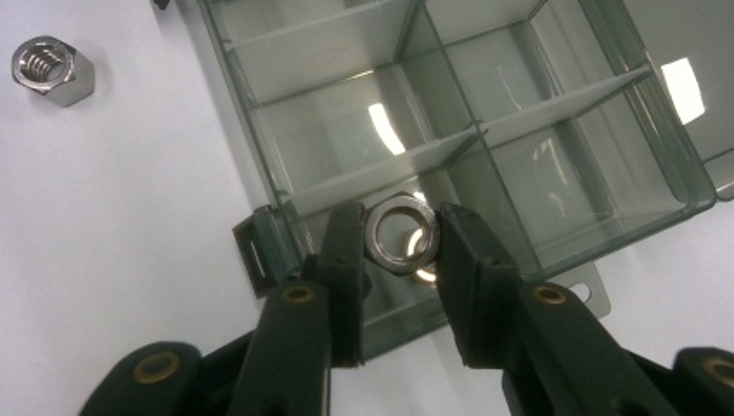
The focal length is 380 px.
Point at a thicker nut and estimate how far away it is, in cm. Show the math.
Location: (52, 70)
Endpoints: (41, 94), (67, 45)
Span in pixels = sqrt((67 - 41)^2 + (94 - 45)^2) = 55 px
Real span ≈ 2.0 cm
Distance from the camera = focal length * real span / span in pixels = 380 * 2.0 / 55 = 13.8 cm
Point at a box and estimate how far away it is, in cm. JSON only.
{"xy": [381, 163], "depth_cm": 10.9}
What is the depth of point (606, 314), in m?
0.152
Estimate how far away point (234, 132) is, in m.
0.148
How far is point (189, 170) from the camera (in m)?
0.145
